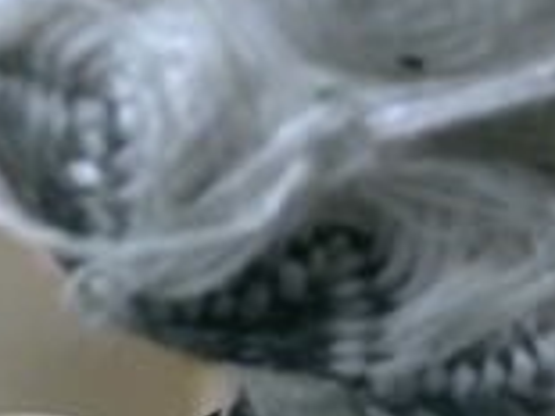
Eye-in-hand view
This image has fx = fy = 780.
- Tell me the distance from the viewpoint to the point at (341, 310).
- 5.6cm.
- From this vantage point, how far off is the point at (98, 73)?
- 5.5cm.
- Distance of the point at (195, 191) relative to the point at (127, 73)?
- 0.9cm.
- If I drew a straight line from the point at (341, 310) to the point at (55, 130), how long would it be?
- 2.3cm.
- How far is the point at (291, 141) to the point at (395, 55)?
- 0.9cm.
- Tell me how far into the scene the point at (395, 55) sits, measured from the camera.
- 5.1cm.
- How far back from the lens is the point at (291, 141)?
- 5.3cm.
